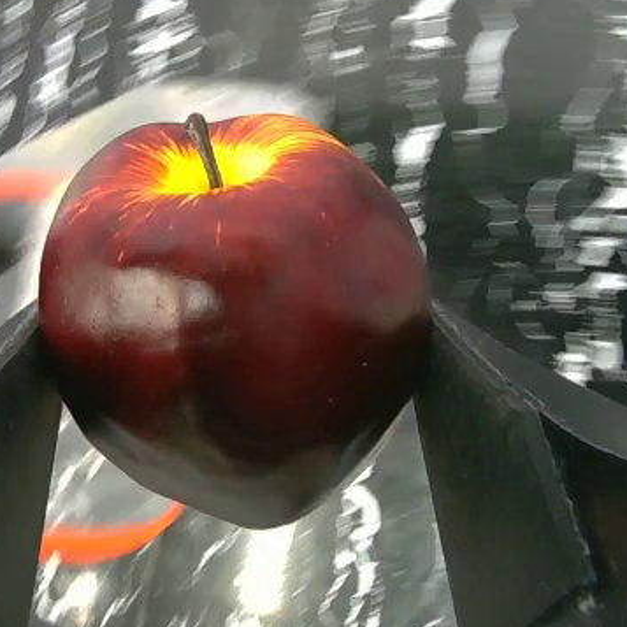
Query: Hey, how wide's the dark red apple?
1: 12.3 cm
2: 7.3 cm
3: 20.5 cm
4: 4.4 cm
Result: 2
